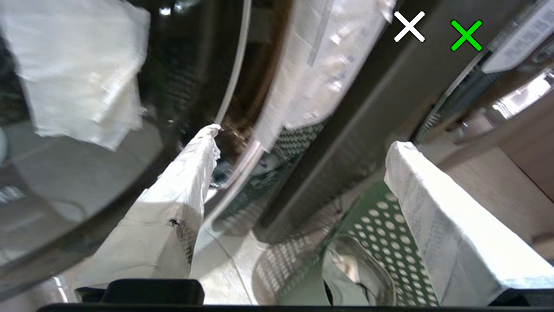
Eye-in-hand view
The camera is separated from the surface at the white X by 19.9cm.
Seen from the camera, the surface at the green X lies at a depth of 21.8cm.
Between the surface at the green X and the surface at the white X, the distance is 5.7cm.
